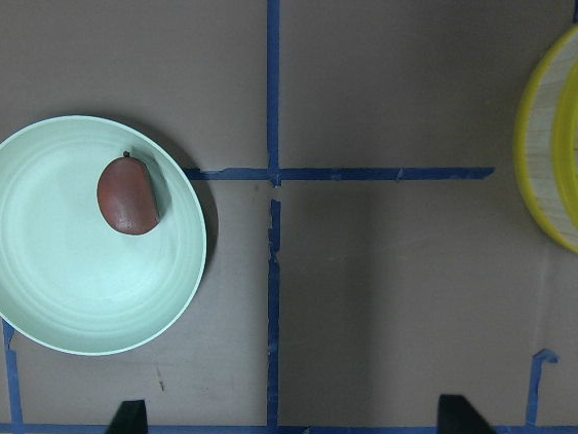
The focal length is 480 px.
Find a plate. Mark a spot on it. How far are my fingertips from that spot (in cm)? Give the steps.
Where the fingertips would meet: pixel (289, 411), depth ≈ 16.0 cm
Plate: pixel (88, 289), depth ≈ 42.3 cm
Ahead = object depth − fingertip depth = 42.3 − 16.0 = 26.3 cm
Right of the fingertips ≈ -15.8 cm
Down from the fingertips ≈ -1.4 cm
Distance = √(ahead² + right² + down²) = √(26.3² + (-15.8)² + (-1.4)²) = 30.7 cm
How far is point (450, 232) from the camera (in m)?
0.412
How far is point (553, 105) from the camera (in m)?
0.347
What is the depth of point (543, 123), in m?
0.357
